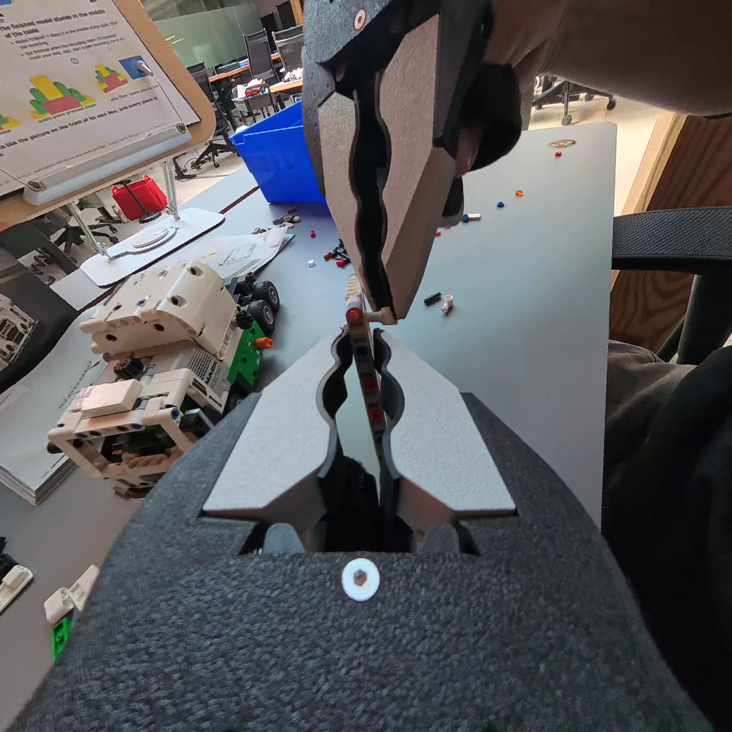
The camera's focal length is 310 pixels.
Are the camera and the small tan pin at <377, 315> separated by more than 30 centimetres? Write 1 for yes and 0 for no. 0
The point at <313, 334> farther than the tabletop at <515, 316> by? ~4.1 centimetres
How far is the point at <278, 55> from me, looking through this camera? ~440.5 centimetres
